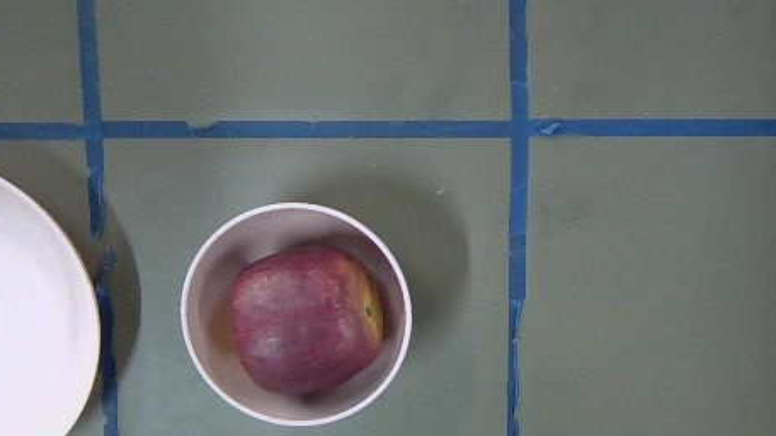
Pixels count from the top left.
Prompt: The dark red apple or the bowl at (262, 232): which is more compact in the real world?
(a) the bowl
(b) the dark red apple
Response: b

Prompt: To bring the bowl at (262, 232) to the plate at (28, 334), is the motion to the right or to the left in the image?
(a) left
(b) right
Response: a

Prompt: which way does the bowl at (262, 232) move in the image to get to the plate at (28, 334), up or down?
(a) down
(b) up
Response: a

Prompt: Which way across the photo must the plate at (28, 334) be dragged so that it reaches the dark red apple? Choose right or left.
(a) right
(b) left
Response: a

